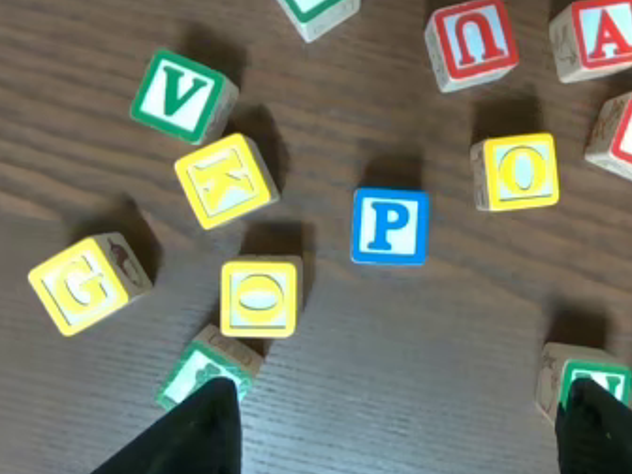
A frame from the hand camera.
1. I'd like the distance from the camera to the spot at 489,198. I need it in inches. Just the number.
9.6
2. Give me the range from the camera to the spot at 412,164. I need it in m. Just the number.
0.274
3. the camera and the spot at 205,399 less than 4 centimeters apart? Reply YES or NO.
NO
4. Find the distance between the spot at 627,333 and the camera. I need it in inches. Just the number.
10.7
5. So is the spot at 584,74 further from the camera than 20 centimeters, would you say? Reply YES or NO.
YES
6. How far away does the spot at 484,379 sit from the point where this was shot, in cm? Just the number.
27.8
